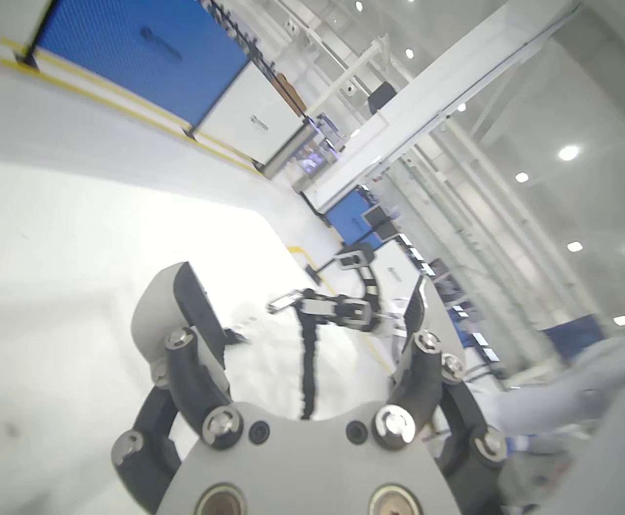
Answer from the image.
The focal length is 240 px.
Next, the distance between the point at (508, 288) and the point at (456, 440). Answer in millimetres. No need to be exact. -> 5713
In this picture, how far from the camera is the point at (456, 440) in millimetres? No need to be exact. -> 70
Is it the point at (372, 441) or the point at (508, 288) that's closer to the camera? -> point at (372, 441)
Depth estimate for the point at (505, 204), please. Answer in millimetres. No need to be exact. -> 4056
